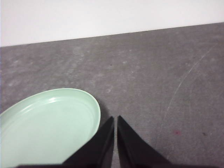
The depth of the faint pale scratch @ (180, 83) is 35 centimetres.
The side-to-side move that centers the gripper on the faint pale scratch @ (180, 83) is 14 centimetres to the right.
The move that takes the tool tip to the green plate @ (45, 126), in its own frame, is 13 centimetres to the left, 11 centimetres down and 14 centimetres forward.
